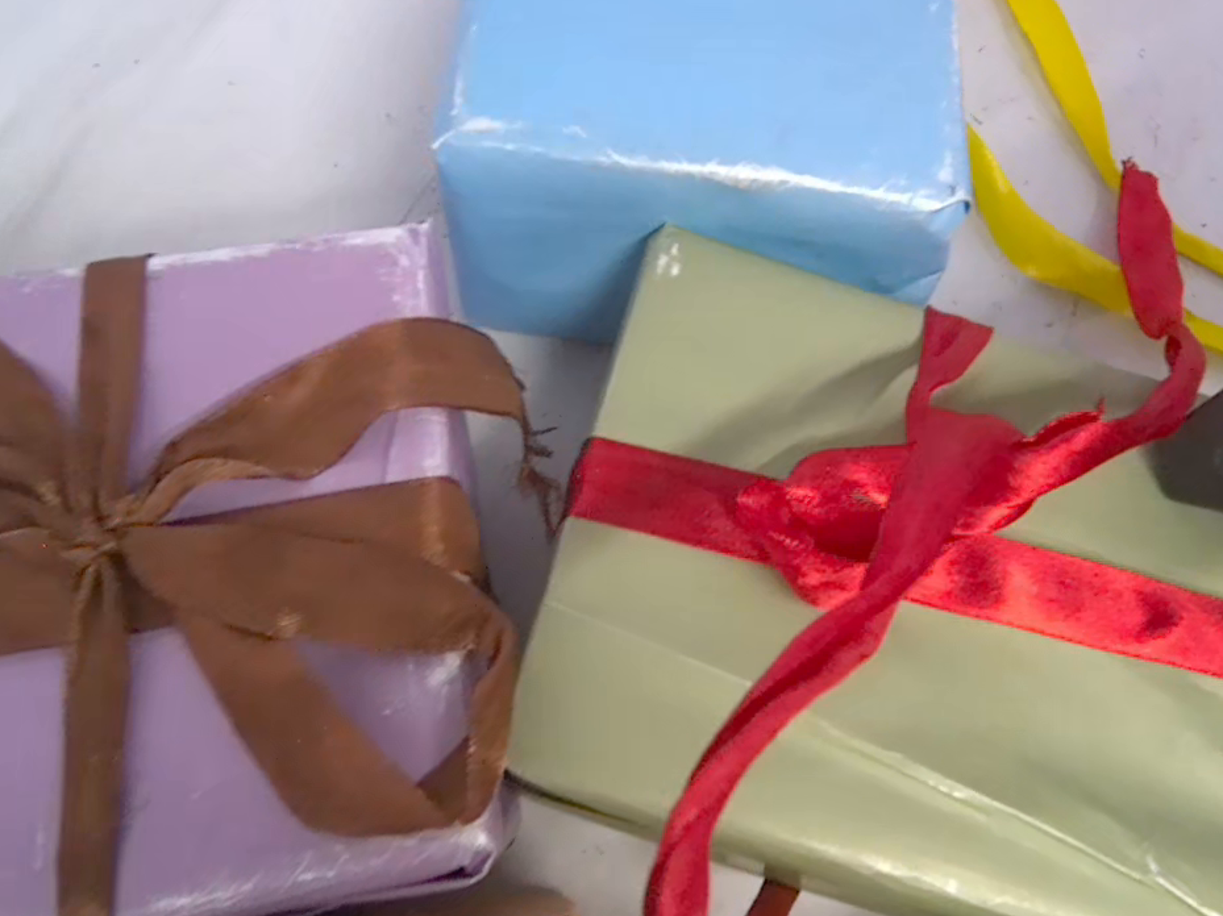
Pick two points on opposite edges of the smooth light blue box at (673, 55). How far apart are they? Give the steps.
Real size ≈ 12.5 cm
Edge pixels: (457, 55), (956, 55)
Apparent size = 956 - 457 = 499 px
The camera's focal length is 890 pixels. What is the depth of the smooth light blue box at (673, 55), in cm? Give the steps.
Distance from the camera = focal length · real size / apparent size = 890 · 12.5 / 499 = 22.3 cm
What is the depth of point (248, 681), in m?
0.164
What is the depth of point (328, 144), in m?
0.297
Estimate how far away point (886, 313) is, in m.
0.219
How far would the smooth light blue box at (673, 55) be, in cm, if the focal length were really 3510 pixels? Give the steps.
Distance from the camera = focal length · real size / apparent size = 3510 · 12.5 / 499 = 87.9 cm
